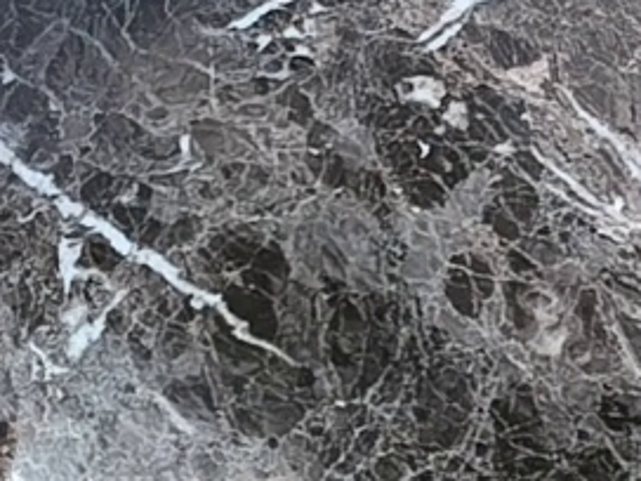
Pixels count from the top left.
Compute the depth of the surface at (128,465) in camera coordinates. Answer in a sentence.
Answer:
The camera is 227 millimeters from the surface at (128,465).
What's the camera depth reading for the surface at (347,22)? Tell me briefly.
Answer:
Roughly 281 millimeters.
Estimate depth: the surface at (517,38). Answer in a sentence.
Answer:
The surface at (517,38) sits about 263 millimeters away.
In this picture, how far from the camera is the surface at (36,295)? Tell me briefly.
Answer:
258 millimeters or so.
What's the spatial distance between the surface at (529,69) and the surface at (550,29)? Tell me briefly.
Answer:
Best guess: 19 millimeters.
What distance is the surface at (583,220) from the camera at? Tell me briefly.
Answer:
Roughly 231 millimeters.
